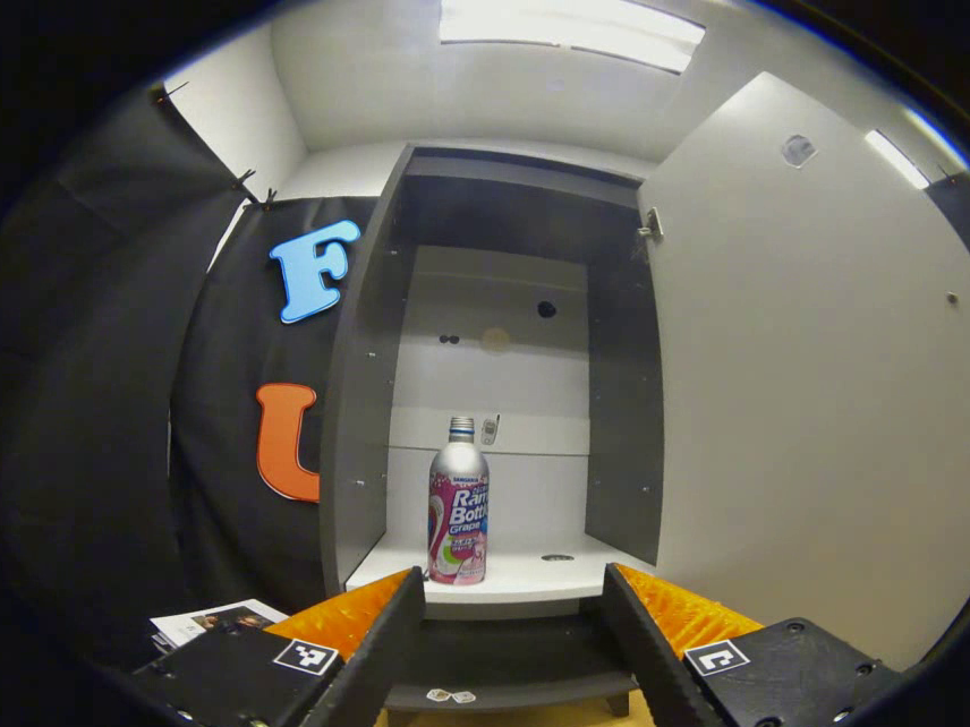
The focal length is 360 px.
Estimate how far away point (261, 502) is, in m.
0.61
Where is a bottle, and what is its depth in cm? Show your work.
Location: (460, 465)
Edge pixels: (428, 500), (487, 500)
Size in pixels = 487 - 428 = 59 px
Physical size ≈ 5.8 cm
Depth = focal length · physical size / size in pixels = 360 · 5.8 / 59 = 35.4 cm
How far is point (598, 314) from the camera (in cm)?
60.5
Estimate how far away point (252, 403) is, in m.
0.65
